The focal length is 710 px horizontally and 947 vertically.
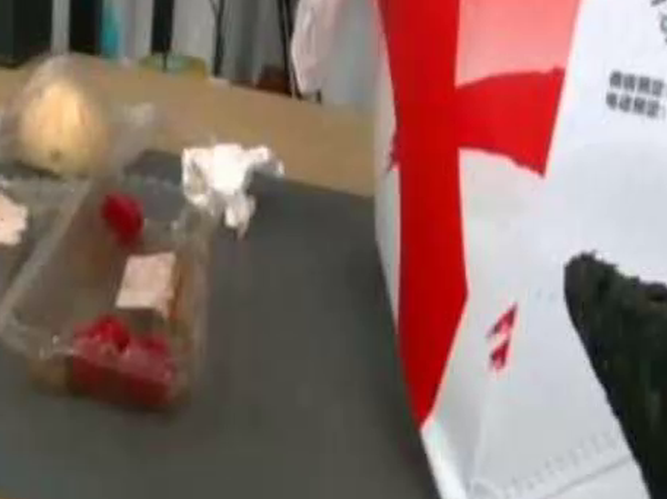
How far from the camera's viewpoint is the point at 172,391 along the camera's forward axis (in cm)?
35.5

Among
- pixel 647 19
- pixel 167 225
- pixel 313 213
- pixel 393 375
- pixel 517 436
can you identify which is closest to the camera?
pixel 647 19

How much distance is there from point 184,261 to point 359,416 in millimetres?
141

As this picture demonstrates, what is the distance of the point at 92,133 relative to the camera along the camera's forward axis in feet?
1.866

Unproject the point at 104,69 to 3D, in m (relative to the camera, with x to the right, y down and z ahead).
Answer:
(-0.290, -0.171, 0.870)

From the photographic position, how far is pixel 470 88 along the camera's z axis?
12.47 inches

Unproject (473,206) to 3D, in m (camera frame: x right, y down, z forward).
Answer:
(0.058, -0.014, 0.321)

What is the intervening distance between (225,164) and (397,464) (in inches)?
10.03

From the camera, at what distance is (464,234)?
1.069 ft

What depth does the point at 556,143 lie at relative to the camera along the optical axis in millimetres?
297

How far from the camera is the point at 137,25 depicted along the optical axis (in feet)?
4.833

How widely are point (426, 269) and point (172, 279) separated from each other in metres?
0.176

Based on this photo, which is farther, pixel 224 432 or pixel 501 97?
pixel 224 432

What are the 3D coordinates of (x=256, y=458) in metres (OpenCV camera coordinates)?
(-0.040, 0.080, 0.356)

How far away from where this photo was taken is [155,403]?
0.360 m

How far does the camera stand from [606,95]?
0.292 meters

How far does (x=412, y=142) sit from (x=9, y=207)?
28.1 cm

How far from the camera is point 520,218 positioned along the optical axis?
1.008ft

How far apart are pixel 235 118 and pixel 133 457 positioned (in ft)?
1.651

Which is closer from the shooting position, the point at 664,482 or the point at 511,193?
the point at 664,482

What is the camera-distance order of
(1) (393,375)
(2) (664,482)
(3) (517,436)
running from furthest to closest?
(1) (393,375)
(3) (517,436)
(2) (664,482)

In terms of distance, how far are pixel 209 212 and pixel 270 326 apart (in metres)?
0.122

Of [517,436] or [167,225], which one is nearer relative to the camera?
[517,436]
